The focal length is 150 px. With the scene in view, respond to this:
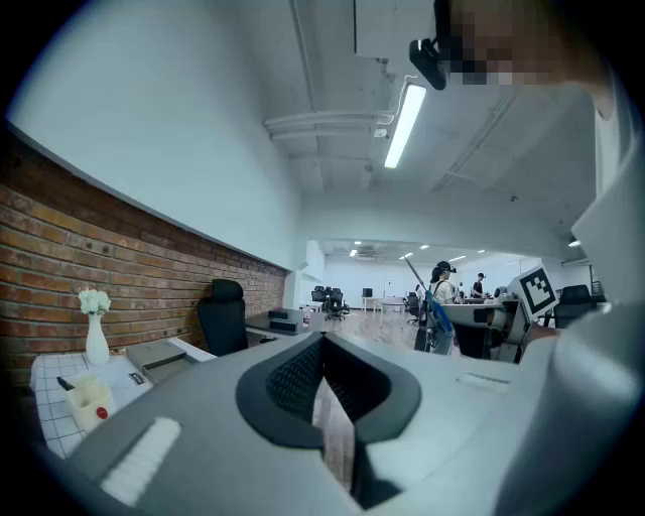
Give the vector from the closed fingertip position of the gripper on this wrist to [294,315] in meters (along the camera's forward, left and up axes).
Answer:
(1.755, 0.367, -0.680)

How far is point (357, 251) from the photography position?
5640 millimetres

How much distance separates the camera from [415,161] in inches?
96.33

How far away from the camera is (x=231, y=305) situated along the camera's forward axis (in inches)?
44.20

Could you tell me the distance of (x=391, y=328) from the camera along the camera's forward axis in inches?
174.69

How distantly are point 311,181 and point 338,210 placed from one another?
84.1 centimetres

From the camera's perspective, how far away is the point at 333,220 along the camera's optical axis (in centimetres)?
322.7

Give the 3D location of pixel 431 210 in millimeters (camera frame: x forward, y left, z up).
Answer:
(3178, -2681, 1204)

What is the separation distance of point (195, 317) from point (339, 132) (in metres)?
2.34

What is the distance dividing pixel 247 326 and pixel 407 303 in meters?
5.60

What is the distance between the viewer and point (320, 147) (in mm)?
2147

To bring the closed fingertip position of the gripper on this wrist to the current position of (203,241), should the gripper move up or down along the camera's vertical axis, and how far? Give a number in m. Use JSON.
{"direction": "up", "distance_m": 0.184}

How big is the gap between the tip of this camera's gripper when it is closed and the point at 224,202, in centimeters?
124.8

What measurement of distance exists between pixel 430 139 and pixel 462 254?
4.66 meters

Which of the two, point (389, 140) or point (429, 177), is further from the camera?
point (429, 177)

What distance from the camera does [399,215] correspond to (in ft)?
10.44

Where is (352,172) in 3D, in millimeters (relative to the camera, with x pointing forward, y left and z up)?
(2900, -616, 1805)

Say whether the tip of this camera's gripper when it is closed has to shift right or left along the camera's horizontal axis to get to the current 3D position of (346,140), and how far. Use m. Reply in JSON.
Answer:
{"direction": "right", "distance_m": 0.352}

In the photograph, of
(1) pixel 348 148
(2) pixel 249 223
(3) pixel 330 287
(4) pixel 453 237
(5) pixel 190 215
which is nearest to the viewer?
(5) pixel 190 215

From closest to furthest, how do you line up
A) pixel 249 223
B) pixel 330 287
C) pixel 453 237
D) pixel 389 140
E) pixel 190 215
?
1. pixel 190 215
2. pixel 249 223
3. pixel 389 140
4. pixel 453 237
5. pixel 330 287

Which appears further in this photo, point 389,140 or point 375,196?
point 375,196

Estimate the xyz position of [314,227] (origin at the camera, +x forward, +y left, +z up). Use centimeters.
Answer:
(319.9, 16.7, 67.9)

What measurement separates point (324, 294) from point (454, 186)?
5.41 meters

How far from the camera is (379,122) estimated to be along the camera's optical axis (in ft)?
4.33

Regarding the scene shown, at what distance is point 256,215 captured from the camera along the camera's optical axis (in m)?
1.49

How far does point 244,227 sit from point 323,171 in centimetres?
221.5

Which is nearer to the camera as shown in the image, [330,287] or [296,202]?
[296,202]
